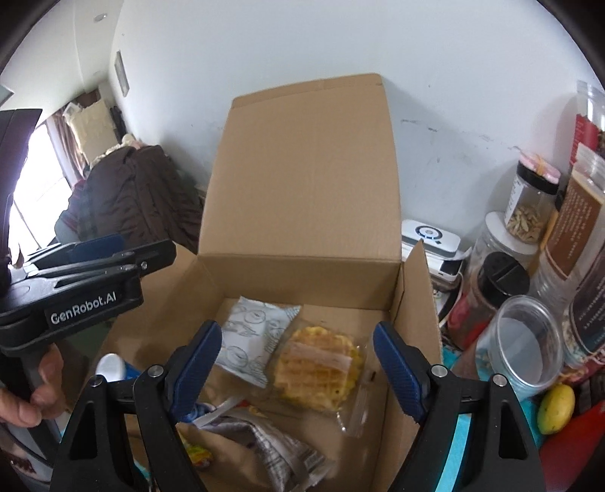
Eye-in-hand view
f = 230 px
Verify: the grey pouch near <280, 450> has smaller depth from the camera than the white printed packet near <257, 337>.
Yes.

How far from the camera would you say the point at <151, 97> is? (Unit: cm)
76.9

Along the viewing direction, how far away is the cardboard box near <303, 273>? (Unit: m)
0.243

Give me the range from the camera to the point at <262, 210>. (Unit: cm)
24.7

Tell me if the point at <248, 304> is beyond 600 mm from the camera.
No.

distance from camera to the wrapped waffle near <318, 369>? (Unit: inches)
7.7

